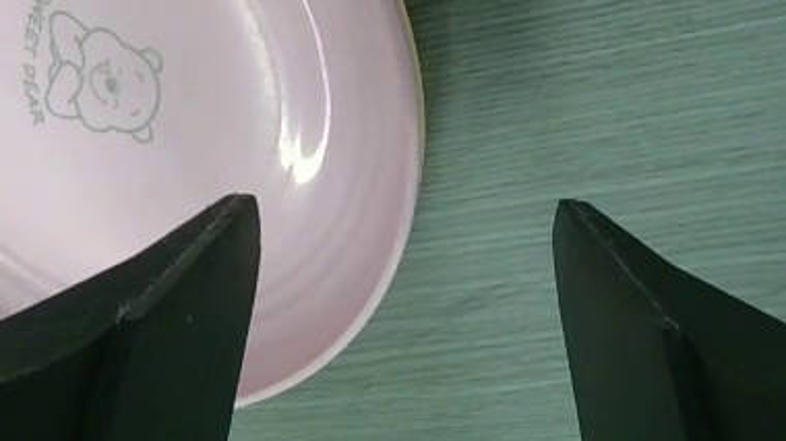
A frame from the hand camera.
Query: Which way, right or left, must a person slide the pink plate at pixel <71, 1> in this image to put it in line with the gripper?
Result: right
Query: Will moving the gripper forward by 7.1 inches overshoot the pink plate at pixel <71, 1> at the fingertips? Yes or no?
Result: Yes.
